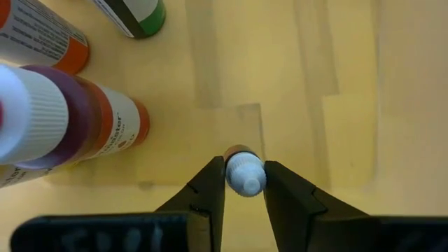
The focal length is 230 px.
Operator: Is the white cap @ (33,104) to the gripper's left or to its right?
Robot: Should be left.
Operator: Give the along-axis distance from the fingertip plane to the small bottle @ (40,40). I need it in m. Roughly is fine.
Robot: About 0.02 metres along the axis.
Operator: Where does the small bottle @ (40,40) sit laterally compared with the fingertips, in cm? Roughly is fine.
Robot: It's 10 centimetres left.
